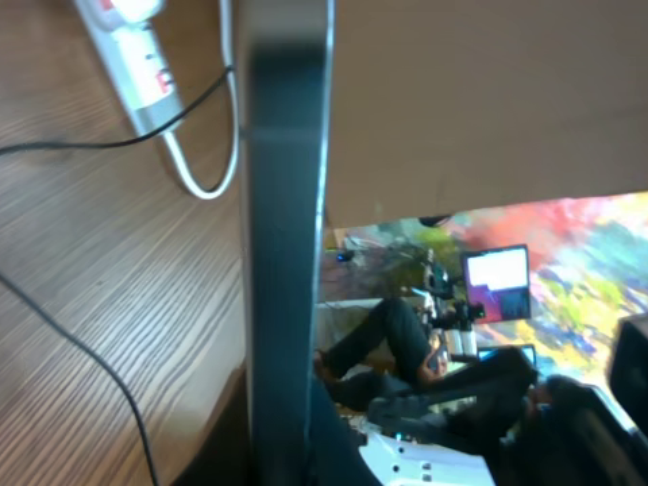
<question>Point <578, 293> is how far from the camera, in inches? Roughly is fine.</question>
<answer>Around 96in.</answer>
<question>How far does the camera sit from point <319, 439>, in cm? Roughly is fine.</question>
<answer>The camera is 7cm from point <319, 439>.</answer>
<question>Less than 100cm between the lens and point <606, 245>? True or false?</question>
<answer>false</answer>
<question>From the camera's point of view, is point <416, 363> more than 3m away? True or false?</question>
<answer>false</answer>
